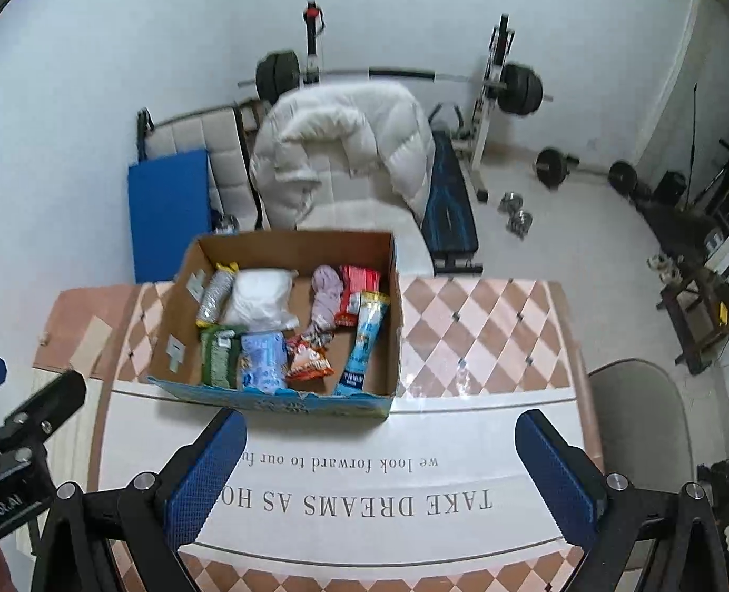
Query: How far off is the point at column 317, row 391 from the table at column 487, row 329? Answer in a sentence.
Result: That's roughly 26.4 centimetres.
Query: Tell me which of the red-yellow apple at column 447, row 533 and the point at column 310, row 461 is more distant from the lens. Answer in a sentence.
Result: The camera can't see the red-yellow apple from here.
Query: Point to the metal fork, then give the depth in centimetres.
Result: The camera can't see the metal fork from here.
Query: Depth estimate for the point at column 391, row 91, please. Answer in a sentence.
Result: That's 82.7 centimetres.
